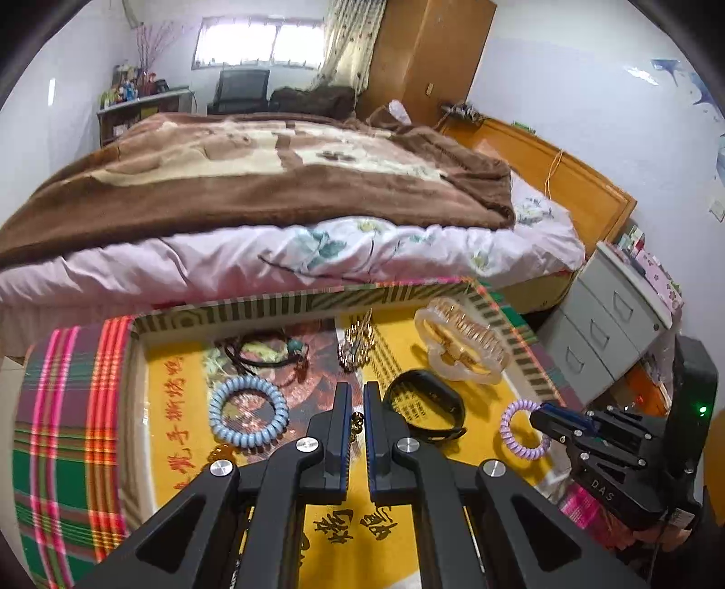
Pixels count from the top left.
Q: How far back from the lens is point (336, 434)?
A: It's 8.0 cm away.
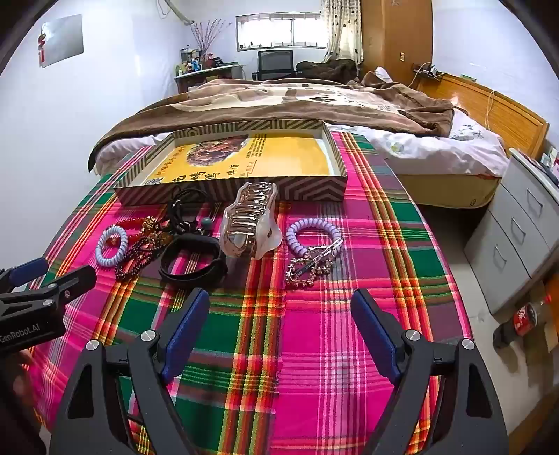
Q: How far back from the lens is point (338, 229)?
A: It's 21.7 cm away.
